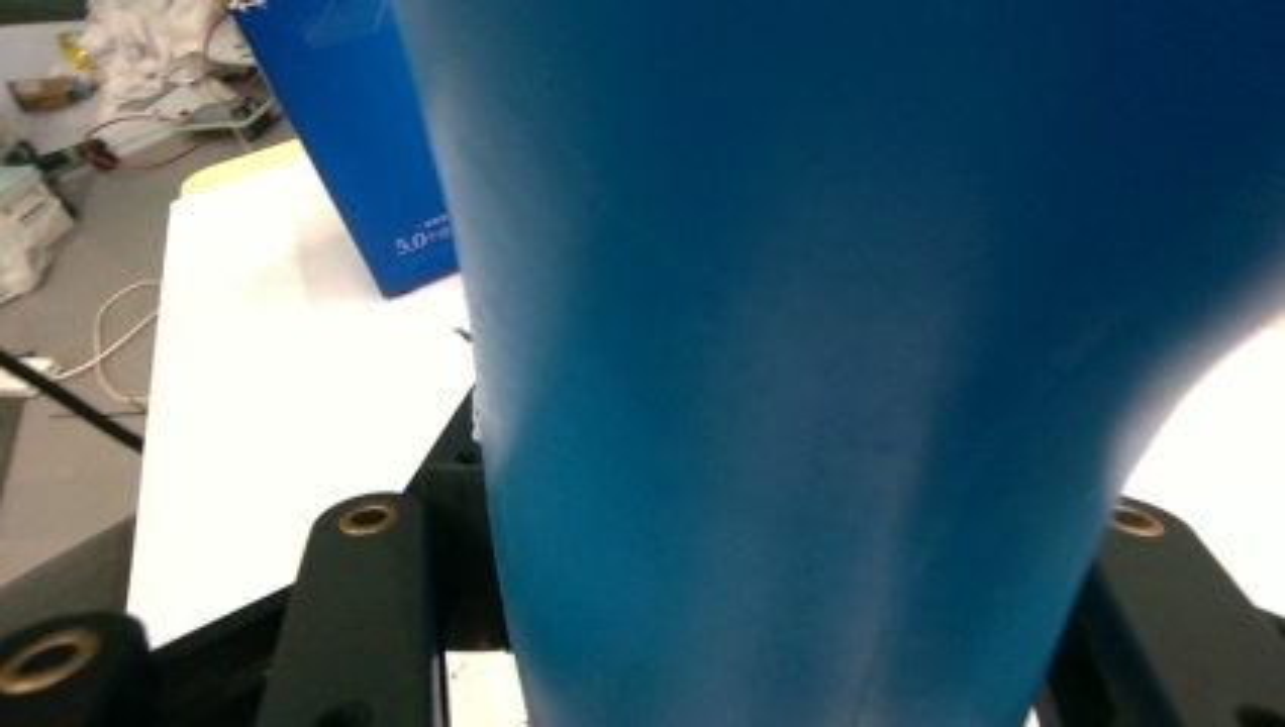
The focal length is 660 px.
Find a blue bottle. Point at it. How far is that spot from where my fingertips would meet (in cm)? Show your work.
Where the fingertips would meet: at (693, 400), depth ≈ 11.2 cm
Blue bottle: at (871, 234), depth ≈ 3.9 cm
Forward = object depth − fingertip depth = 3.9 − 11.2 = -7.3 cm
Right of the fingertips ≈ 0.5 cm
Down from the fingertips ≈ -1.4 cm
Distance = √(forward² + right² + down²) = √((-7.3)² + 0.5² + (-1.4)²) = 7.4 cm
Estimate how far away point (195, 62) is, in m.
2.210
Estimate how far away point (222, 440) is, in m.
0.332
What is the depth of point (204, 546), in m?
0.290
